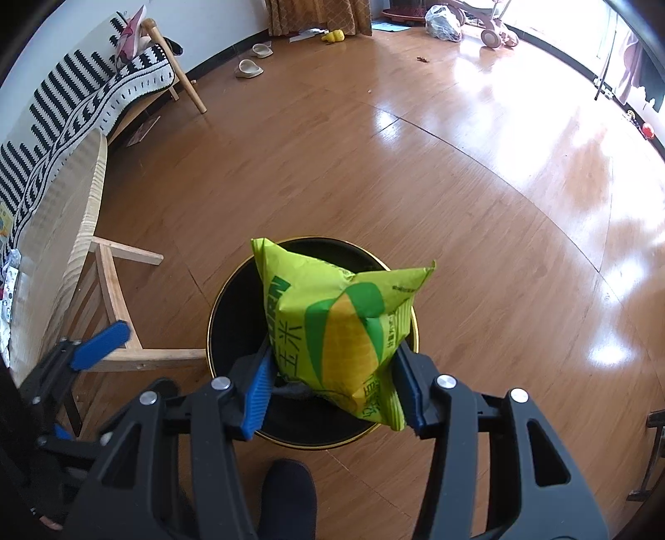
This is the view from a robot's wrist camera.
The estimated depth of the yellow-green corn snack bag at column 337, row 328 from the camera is 0.08 m.
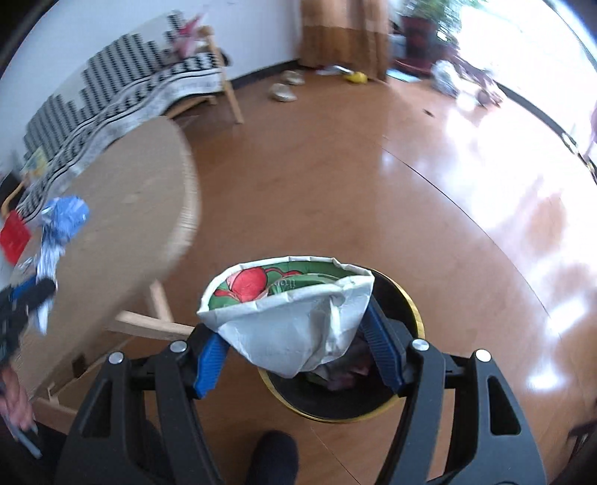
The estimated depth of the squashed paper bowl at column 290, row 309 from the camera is 0.09 m.
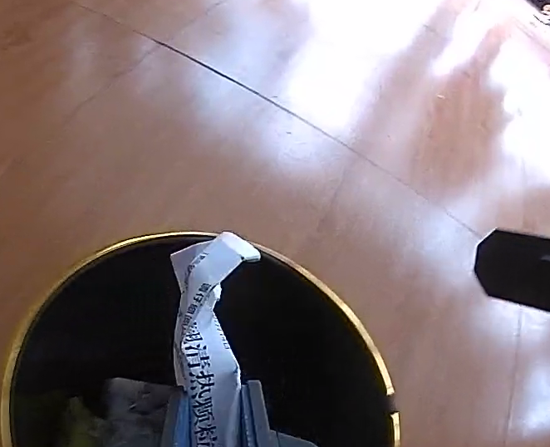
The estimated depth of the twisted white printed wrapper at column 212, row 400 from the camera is 0.11 m.
